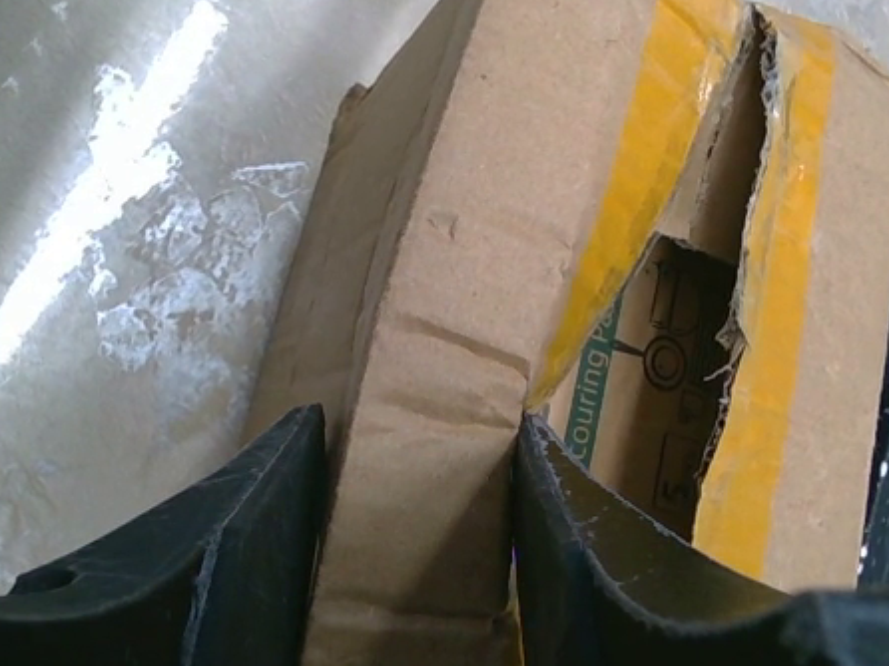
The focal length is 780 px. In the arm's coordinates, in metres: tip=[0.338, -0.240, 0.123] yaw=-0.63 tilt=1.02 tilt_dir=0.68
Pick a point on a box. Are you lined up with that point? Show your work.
Box: at (553, 122)
Where the gripper would land if lowered vertically: (414, 427)
Gap right in the picture ≈ 0.017 m
Gap up in the picture ≈ 0.055 m
Picture right, in the arm's axes = (cos(yaw), sin(yaw)) = (cos(-0.63), sin(-0.63)) = (0.808, -0.589)
Picture up, in the arm's axes = (-sin(yaw), cos(yaw)) = (0.589, 0.808)
Move = gap right × picture right + gap up × picture up = 0.017 × (0.808, -0.589) + 0.055 × (0.589, 0.808) = (0.046, 0.034) m
New position = tip + move = (0.338, -0.240) + (0.046, 0.034) = (0.384, -0.206) m
Distance to move = √(0.046² + 0.034²) = 0.057 m
Lined up (within 0.02 m)? 0.057 ≥ 0.02, so no
